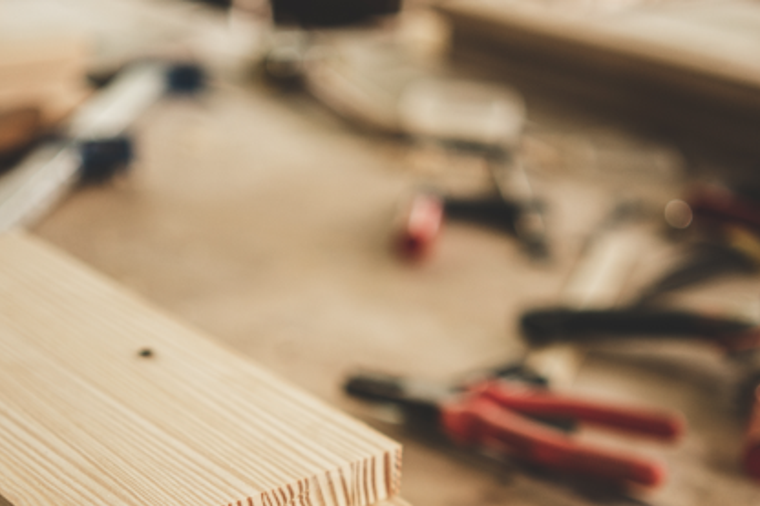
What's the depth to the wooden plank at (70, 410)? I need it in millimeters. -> 500 mm
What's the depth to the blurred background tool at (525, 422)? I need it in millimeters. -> 701 mm
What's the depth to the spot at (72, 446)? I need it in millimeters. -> 480 mm
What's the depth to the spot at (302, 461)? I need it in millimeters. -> 477 mm
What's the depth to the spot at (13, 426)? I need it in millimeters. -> 487 mm
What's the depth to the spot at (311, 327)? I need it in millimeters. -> 850 mm
